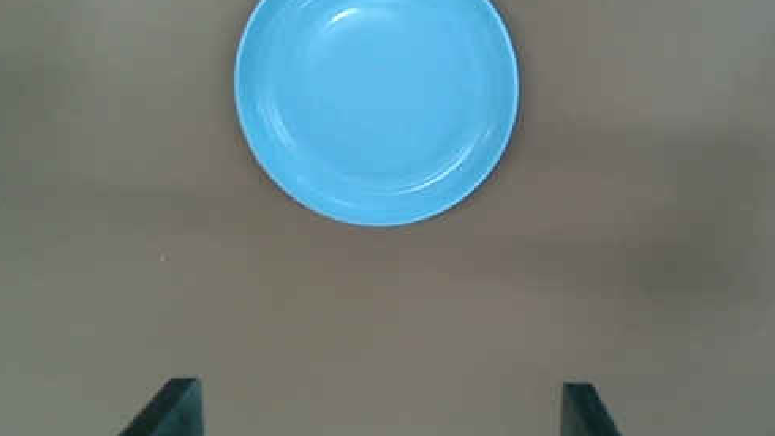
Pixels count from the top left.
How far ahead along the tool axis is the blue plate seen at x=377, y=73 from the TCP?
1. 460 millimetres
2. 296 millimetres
2
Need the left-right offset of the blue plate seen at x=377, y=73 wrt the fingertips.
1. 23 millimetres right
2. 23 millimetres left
2
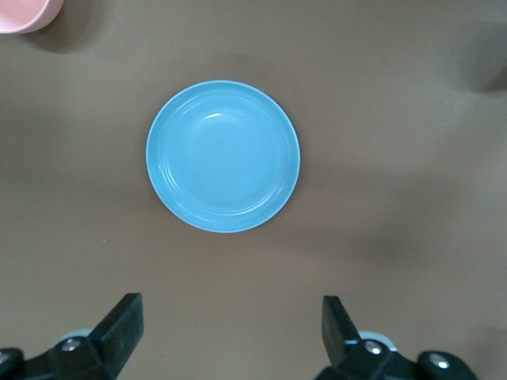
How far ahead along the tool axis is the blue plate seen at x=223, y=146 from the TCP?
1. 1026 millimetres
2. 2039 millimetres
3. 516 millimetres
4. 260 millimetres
4
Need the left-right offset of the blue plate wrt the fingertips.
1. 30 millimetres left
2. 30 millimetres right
1
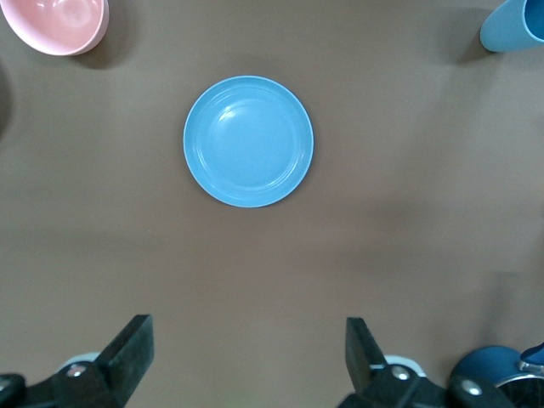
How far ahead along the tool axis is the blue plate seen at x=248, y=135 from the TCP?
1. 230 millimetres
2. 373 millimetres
2
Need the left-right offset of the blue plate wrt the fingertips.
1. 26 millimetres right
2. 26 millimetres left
2
